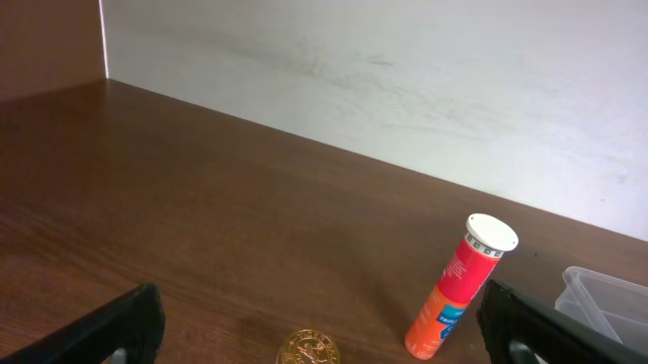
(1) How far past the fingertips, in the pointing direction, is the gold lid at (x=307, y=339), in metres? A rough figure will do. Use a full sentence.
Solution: Moving straight along its axis, the tool tip reaches the level of the gold lid at (x=307, y=339) after 0.11 m.
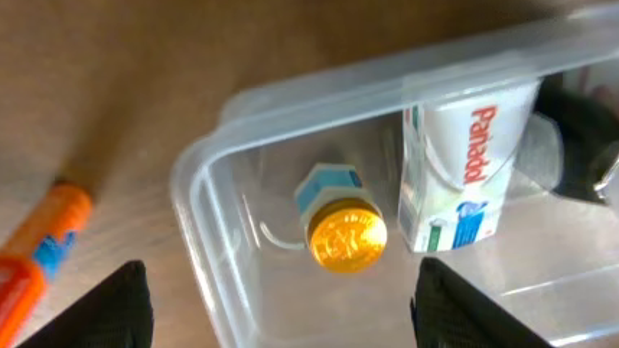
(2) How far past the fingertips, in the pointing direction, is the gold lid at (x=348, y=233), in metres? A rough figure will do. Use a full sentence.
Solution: Moving straight along its axis, the tool tip reaches the level of the gold lid at (x=348, y=233) after 0.11 m.
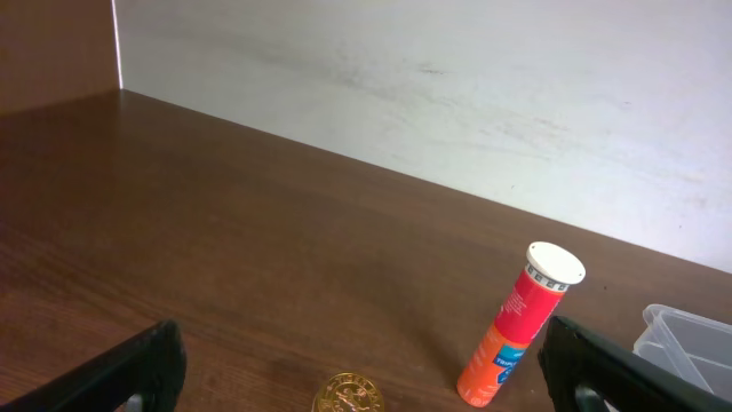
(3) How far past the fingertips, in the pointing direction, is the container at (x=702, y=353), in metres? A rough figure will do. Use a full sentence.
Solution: Moving straight along its axis, the tool tip reaches the level of the container at (x=702, y=353) after 0.13 m.
